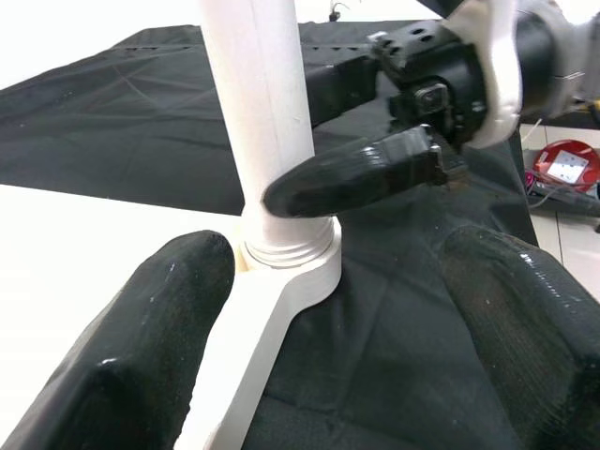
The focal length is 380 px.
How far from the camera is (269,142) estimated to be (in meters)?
0.160

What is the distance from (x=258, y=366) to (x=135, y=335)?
0.121m

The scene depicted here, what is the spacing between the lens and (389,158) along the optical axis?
0.147m

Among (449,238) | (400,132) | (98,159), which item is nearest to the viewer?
(449,238)

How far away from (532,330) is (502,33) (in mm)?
132

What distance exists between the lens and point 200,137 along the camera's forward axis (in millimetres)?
329

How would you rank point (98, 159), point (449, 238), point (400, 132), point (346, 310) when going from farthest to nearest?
point (98, 159)
point (346, 310)
point (400, 132)
point (449, 238)

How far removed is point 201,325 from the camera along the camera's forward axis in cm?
8.0

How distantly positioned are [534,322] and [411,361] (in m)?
0.118

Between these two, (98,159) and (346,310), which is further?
(98,159)

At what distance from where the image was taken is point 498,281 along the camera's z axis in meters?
0.074

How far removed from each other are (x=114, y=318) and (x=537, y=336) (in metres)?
0.070

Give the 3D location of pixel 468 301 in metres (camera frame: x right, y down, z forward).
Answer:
(0.037, 0.017, 0.087)

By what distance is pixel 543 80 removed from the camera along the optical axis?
171 mm

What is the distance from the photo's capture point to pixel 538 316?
0.064 meters

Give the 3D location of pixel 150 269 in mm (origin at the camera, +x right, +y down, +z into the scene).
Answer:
(-29, 8, 73)

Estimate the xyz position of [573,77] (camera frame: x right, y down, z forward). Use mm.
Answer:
(121, -66, 172)

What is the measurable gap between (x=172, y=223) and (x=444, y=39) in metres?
0.186

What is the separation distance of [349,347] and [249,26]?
5.61 inches

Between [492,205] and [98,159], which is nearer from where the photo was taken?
[492,205]

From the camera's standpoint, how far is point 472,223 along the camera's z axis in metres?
0.232

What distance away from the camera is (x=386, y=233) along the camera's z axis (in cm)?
23.5

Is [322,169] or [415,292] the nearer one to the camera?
[322,169]
